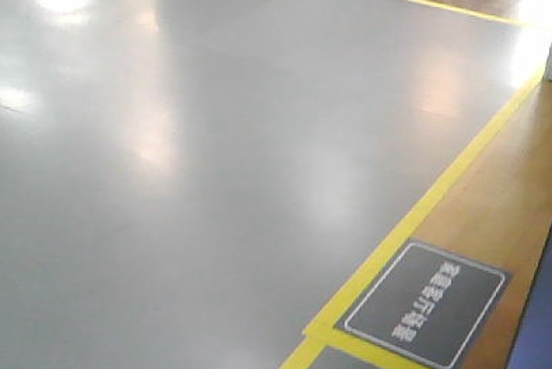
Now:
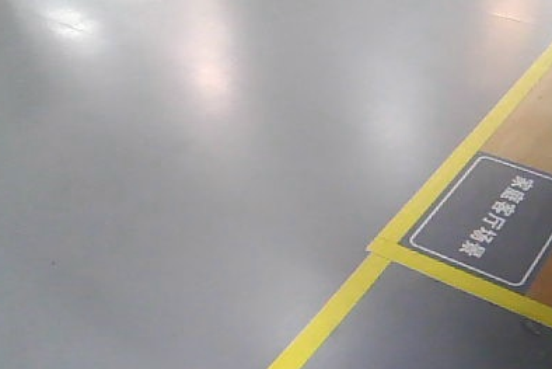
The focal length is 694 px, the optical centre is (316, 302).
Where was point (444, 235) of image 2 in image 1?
[377, 318]
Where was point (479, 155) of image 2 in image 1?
[410, 241]
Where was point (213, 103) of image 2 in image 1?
[155, 186]
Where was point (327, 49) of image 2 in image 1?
[266, 137]
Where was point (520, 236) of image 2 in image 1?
[448, 321]
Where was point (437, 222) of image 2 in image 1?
[370, 306]
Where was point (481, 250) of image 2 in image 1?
[412, 334]
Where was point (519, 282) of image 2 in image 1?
[448, 366]
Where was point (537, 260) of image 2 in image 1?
[464, 344]
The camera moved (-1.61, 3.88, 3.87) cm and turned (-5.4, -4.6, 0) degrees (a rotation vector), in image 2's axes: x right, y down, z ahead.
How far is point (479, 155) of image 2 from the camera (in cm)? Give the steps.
Match in image 1: (410, 241)
Lens distortion: small
Corrected for the turn = (410, 241) rotated by (5.4, 4.6, 0) degrees = (469, 173)
Disparity in y = 173 - 155 = 18 px
Pixels from centre = 173 - 302 = -129 px
Depth = (focal length * move down - pixels from centre * move ahead) / disparity = (694 * 3.88 - (-129) * 3.87) / 18 = (2692.72 - (-499.23)) / 18 = 3191.95 / 18 = 177.3 cm
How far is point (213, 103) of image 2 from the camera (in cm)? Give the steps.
Match in image 1: (155, 186)
Lens distortion: small
Corrected for the turn = (155, 186) rotated by (5.4, 4.6, 0) degrees = (210, 120)
Disparity in y = 120 - 103 = 17 px
Pixels from centre = 120 - 302 = -182 px
Depth = (focal length * move down - pixels from centre * move ahead) / disparity = (694 * 3.88 - (-182) * 3.87) / 17 = (2692.72 - (-704.34)) / 17 = 3397.06 / 17 = 199.8 cm
